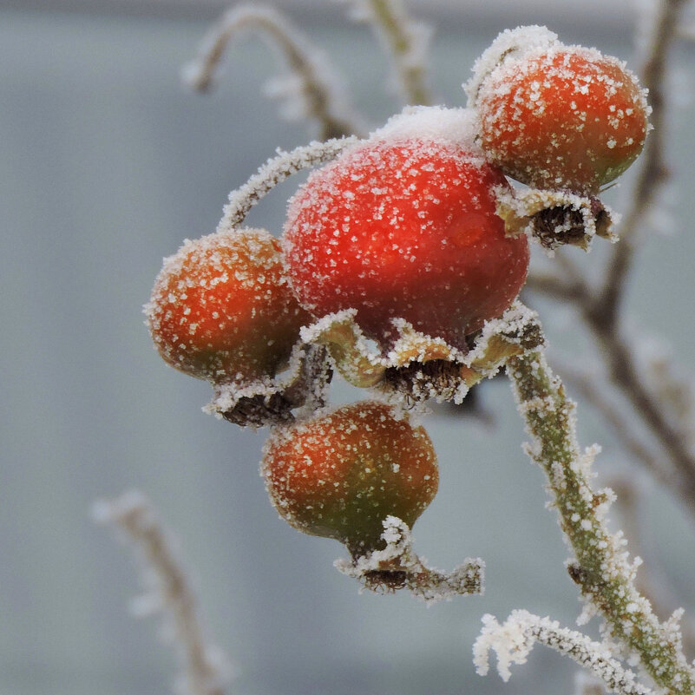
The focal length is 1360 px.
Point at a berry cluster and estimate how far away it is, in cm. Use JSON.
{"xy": [397, 278], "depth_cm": 9.4}
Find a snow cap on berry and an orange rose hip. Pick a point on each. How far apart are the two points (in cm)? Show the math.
Snow cap on berry: pixel (432, 126), depth: about 9.9 cm
Orange rose hip: pixel (560, 115), depth: about 9.3 cm
Offset across the image: about 0.8 cm
Depth offset = 9.9 - 9.3 = 0.6 cm
Distance = sqrt(offset across the image^2 + depth offset^2) = sqrt(0.8^2 + 0.6^2) = 1.0 cm
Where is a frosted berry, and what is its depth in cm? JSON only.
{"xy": [404, 239], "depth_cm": 9.3}
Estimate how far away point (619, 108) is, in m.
0.09
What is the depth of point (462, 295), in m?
0.10
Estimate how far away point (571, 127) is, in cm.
9.3
